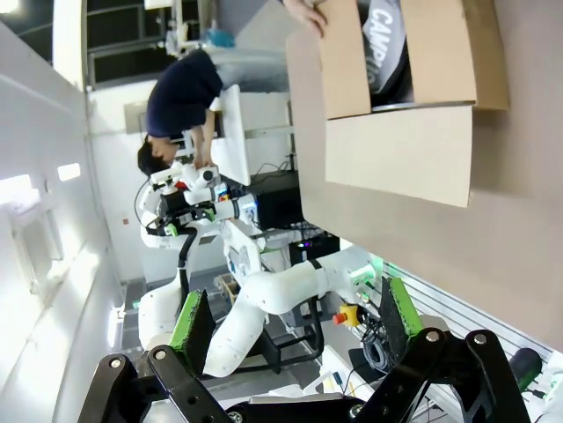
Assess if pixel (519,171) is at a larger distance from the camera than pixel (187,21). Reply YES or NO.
NO
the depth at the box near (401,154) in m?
0.44
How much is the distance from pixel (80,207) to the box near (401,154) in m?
4.57
